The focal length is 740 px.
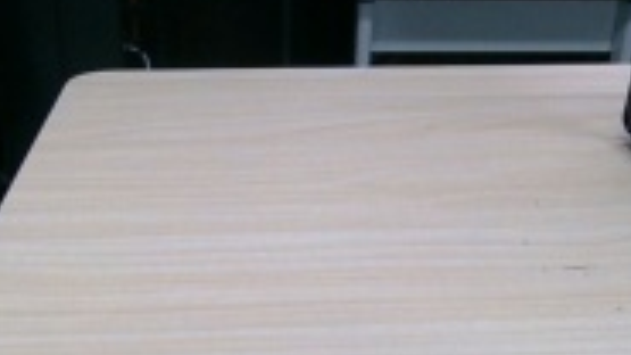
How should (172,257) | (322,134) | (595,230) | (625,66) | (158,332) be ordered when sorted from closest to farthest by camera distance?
(158,332) → (172,257) → (595,230) → (322,134) → (625,66)

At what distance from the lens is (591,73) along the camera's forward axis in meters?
0.51

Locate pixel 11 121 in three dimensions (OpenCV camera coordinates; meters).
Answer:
(-0.587, -0.108, 1.404)

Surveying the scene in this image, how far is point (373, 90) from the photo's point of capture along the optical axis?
466 millimetres

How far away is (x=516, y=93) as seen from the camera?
0.47 metres

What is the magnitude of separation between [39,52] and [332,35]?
90.7 centimetres

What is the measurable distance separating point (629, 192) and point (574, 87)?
0.500 feet

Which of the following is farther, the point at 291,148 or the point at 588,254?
the point at 291,148

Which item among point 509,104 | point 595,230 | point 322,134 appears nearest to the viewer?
point 595,230

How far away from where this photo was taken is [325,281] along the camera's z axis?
0.27 metres

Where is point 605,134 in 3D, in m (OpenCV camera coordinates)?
(0.157, -0.023, 0.411)

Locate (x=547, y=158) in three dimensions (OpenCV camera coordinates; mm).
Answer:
(117, -9, 380)

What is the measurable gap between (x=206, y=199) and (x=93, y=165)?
0.07 meters

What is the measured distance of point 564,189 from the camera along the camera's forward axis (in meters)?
0.35

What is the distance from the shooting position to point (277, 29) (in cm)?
186.3

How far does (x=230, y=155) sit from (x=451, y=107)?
14.4 centimetres

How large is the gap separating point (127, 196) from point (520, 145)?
204 mm

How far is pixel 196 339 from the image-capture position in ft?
0.78

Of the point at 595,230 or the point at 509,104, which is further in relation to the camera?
the point at 509,104

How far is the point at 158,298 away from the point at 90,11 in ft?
3.94

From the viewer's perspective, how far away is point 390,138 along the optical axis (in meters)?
0.40

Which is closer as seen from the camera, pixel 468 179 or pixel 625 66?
pixel 468 179

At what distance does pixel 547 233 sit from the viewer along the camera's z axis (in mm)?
310
